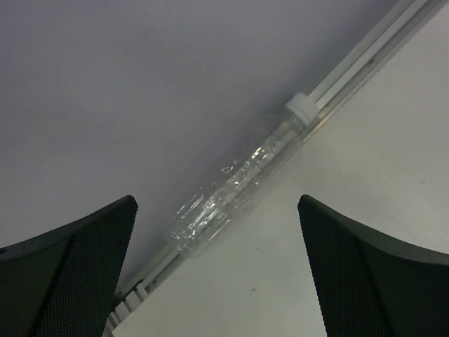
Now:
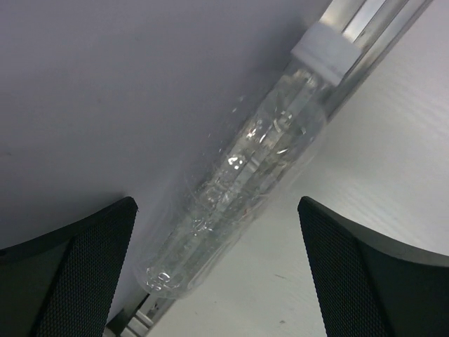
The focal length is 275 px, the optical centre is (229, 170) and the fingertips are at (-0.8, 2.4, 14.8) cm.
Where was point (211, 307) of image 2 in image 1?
[200, 276]
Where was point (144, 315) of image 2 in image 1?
[142, 288]
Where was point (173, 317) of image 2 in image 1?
[167, 287]
